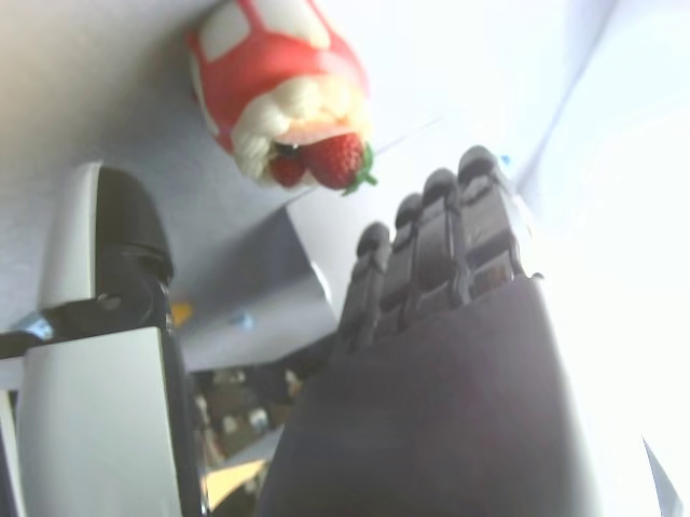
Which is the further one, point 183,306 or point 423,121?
point 183,306

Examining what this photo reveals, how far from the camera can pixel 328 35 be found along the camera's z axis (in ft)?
0.39

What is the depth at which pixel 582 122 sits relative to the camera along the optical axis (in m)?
0.32

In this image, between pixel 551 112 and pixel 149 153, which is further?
pixel 551 112

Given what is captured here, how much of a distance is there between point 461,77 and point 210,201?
6.89 inches

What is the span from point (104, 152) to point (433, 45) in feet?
0.56

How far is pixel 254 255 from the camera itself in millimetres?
311

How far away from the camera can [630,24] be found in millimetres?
232

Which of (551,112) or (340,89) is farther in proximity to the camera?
(551,112)

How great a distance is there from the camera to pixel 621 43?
24.4 centimetres

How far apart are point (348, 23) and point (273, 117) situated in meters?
0.07

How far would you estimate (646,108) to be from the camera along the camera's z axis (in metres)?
0.26

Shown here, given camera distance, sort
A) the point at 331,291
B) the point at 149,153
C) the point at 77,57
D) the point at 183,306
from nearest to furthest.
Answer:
the point at 77,57 < the point at 149,153 < the point at 331,291 < the point at 183,306

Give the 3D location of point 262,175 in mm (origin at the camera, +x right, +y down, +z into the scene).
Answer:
(-43, -40, 142)

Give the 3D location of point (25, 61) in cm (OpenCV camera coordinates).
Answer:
(-11.2, -6.9, 11.1)

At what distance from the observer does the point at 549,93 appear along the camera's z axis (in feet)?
0.95

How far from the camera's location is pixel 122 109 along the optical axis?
0.14 meters

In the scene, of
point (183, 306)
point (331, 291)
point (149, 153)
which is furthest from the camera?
point (183, 306)

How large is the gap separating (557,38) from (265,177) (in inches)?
8.79

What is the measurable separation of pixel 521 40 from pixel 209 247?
0.827ft

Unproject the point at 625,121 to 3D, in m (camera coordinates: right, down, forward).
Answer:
(0.205, -0.123, 0.279)

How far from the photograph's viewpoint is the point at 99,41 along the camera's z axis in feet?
0.38
